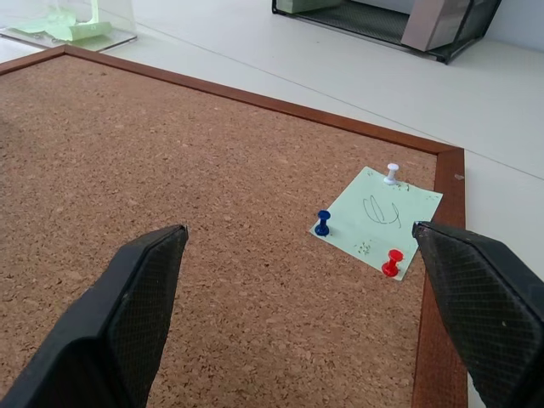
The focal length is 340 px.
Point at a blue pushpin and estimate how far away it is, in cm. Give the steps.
Position in the image: (321, 229)
Opposite edges: (321, 236), (323, 210)
Size in the image = √((323 - 321)² + (236 - 210)²) = 26 px
Physical size ≈ 1.4 cm
Distance from the camera = focal length × physical size / size in the image = 340 × 1.4 / 26 = 18.3 cm
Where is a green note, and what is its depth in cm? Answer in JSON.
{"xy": [375, 214], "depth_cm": 18.8}
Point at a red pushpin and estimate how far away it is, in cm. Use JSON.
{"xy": [389, 268], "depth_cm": 15.7}
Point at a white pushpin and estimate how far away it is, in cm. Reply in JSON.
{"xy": [389, 180], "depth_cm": 21.1}
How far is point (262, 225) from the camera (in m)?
0.17
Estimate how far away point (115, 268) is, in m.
0.07
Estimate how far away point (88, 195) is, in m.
0.18
